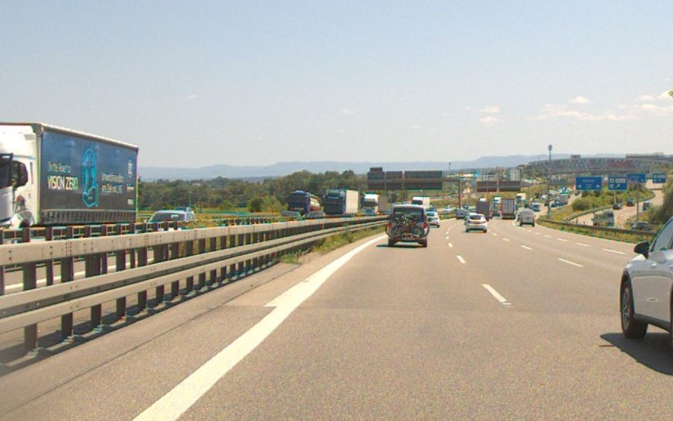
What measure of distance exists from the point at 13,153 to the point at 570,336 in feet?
90.4

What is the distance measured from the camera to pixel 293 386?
10.7 metres

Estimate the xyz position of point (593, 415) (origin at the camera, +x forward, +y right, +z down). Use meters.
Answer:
(9.22, 1.97, 1.50)

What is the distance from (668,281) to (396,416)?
535 centimetres

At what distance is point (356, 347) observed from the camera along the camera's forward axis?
13.8m

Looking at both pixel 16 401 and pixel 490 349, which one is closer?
pixel 16 401

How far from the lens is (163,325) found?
16.3m

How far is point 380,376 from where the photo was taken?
11.5 meters

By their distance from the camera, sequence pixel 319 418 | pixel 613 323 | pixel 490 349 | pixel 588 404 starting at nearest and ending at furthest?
pixel 319 418
pixel 588 404
pixel 490 349
pixel 613 323

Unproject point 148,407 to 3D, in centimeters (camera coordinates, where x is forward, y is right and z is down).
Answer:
(952, -144, 145)

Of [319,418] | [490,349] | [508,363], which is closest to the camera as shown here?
[319,418]

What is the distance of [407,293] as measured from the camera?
23218 mm

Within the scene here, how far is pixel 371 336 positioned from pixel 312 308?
3.94 metres

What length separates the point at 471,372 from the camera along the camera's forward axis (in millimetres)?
11775

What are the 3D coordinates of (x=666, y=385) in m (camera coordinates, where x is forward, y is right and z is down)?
(10.95, 3.01, 1.53)

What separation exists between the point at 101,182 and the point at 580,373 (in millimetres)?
38004

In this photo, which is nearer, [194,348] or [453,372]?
[453,372]

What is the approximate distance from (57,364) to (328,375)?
2.83m

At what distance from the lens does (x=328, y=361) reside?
40.9 ft

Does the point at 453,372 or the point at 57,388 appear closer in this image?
the point at 57,388

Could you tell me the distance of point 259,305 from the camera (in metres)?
19.4

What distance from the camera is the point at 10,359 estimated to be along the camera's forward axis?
1239 centimetres

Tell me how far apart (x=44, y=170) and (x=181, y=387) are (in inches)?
1244
